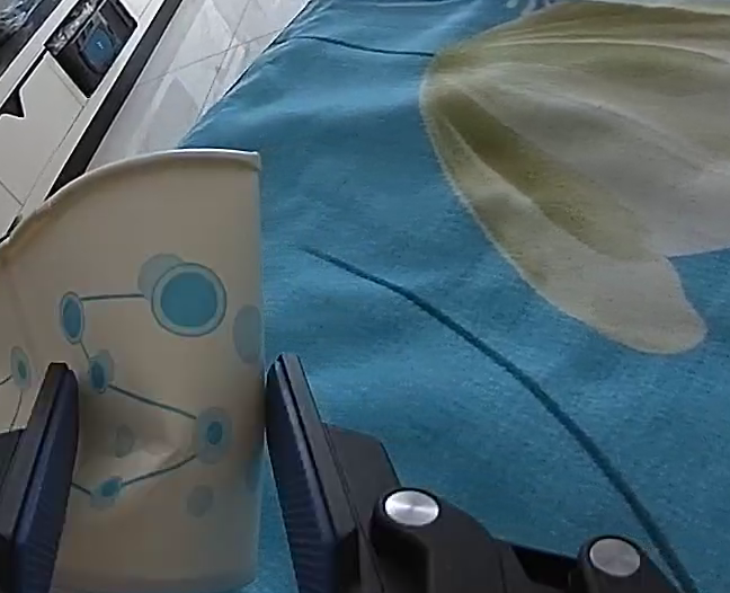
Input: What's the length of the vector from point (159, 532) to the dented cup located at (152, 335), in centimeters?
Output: Approximately 3.2 cm.
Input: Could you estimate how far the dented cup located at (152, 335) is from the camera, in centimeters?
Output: Maybe 10.6 cm.
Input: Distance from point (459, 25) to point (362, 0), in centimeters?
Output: Around 7.0 cm, point to point.
